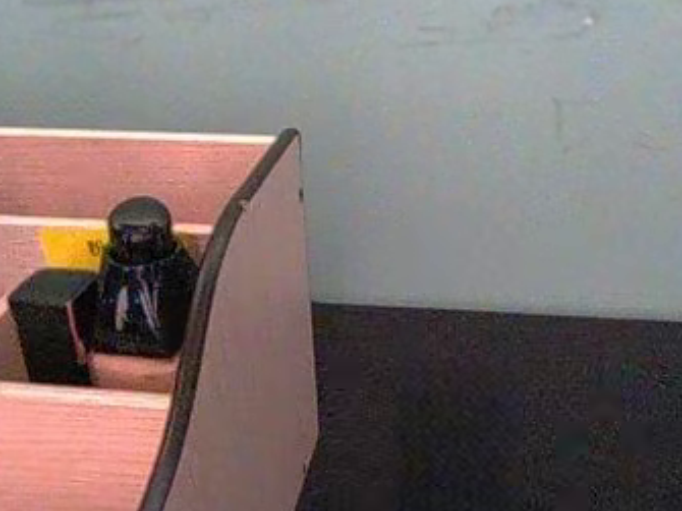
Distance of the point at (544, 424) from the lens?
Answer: about 35.1 cm
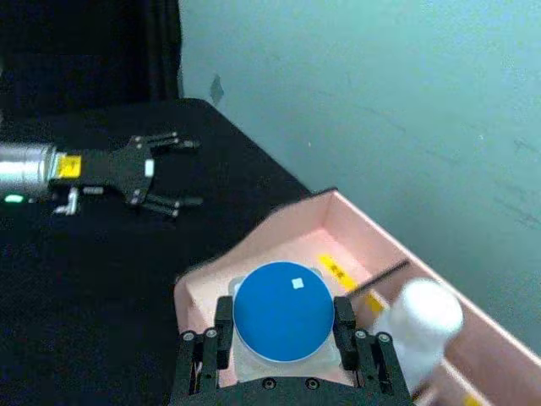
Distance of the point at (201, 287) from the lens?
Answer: about 31.1 cm
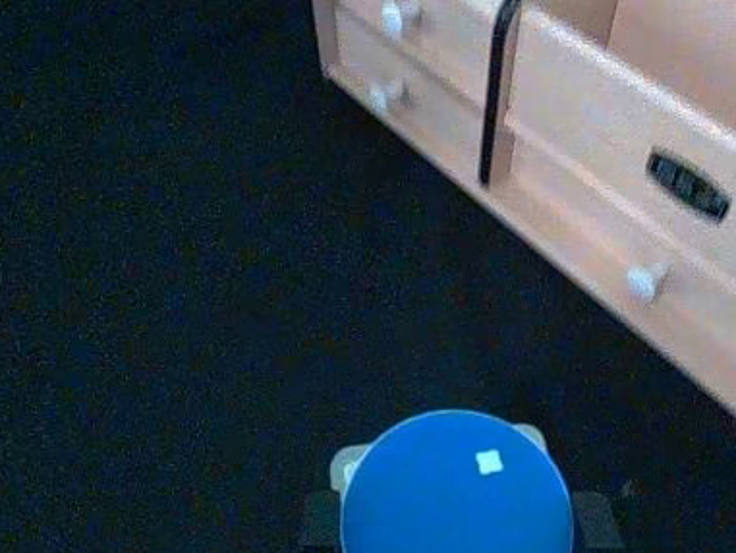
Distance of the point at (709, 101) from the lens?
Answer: about 27.5 cm
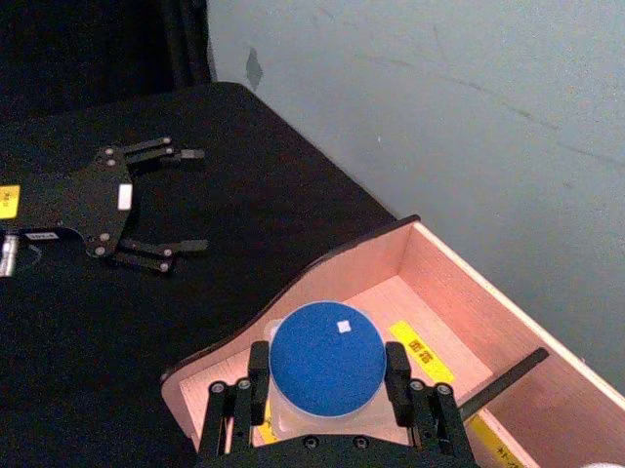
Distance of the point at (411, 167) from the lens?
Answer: about 42.2 cm
